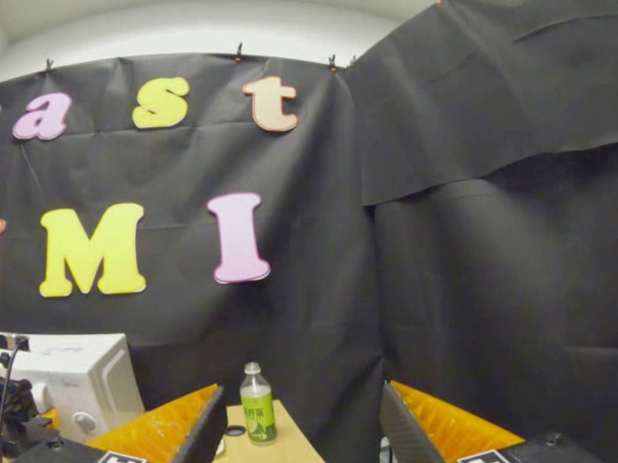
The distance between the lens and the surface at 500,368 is 51.8 cm.
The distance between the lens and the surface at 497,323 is 55.3 cm.
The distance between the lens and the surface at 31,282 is 62.8 cm.
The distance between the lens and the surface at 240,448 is 45.3 cm.
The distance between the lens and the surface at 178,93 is 91.2 cm.
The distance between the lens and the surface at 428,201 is 78.3 cm.
